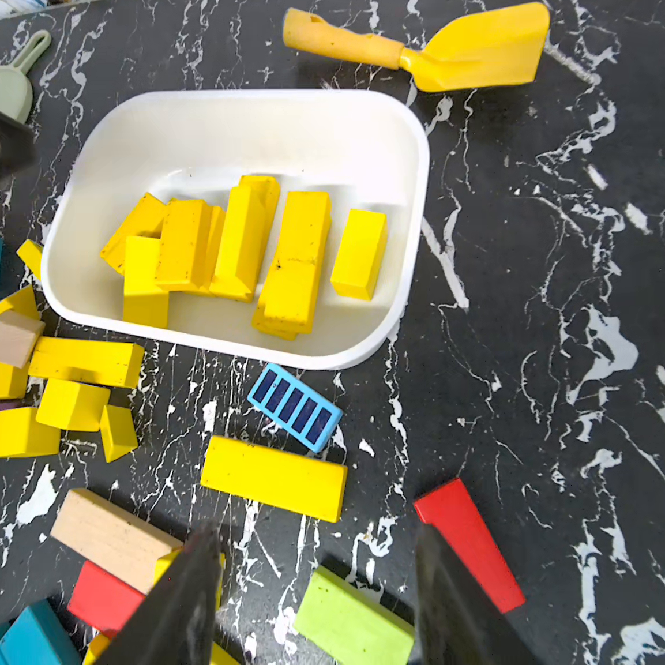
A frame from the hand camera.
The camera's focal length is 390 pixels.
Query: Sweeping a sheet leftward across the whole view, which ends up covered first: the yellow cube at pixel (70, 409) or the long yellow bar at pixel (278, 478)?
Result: the long yellow bar
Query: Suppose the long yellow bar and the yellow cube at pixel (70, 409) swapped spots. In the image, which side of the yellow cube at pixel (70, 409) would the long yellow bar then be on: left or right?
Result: left
